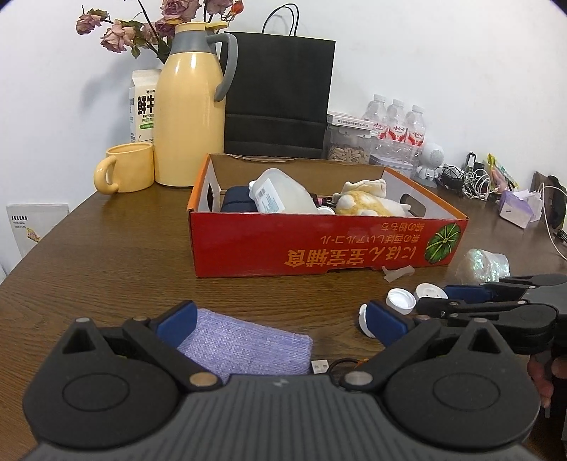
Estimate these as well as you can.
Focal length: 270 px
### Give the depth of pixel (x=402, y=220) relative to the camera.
0.250 metres

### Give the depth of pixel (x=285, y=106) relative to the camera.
0.538 metres

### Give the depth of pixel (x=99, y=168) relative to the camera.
0.351 metres

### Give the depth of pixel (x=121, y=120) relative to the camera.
0.600 metres

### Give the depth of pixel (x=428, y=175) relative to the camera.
0.703 metres

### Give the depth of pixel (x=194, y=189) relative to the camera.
0.249 metres

